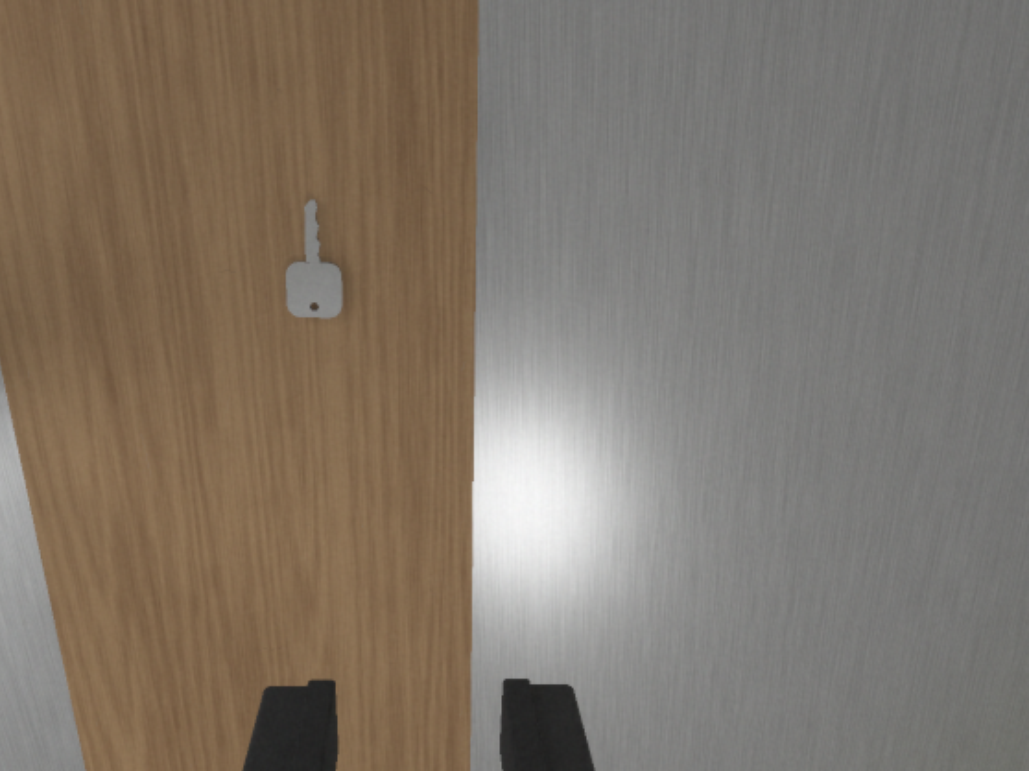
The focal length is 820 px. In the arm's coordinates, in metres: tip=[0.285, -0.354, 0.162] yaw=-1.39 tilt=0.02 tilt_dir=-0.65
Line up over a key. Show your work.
Key: pixel (314, 277)
Where the gripper would land: (413, 355)
Gap right in the image ≈ -0.046 m
Gap up in the image ≈ 0.038 m
Image right, in the arm's axes = (cos(yaw), sin(yaw)) = (cos(-1.39), sin(-1.39)) = (0.180, -0.984)
Image up, in the arm's axes = (-sin(yaw), cos(yaw)) = (0.984, 0.180)
Move = gap right × image right + gap up × image up = -0.046 × (0.180, -0.984) + 0.038 × (0.984, 0.180) = (0.029, 0.052) m
New position = tip + move = (0.285, -0.354) + (0.029, 0.052) = (0.314, -0.302) m
Distance to move = √(0.029² + 0.052²) = 0.060 m
Lined up already (within 0.02 m)? 0.060 ≥ 0.02, so no
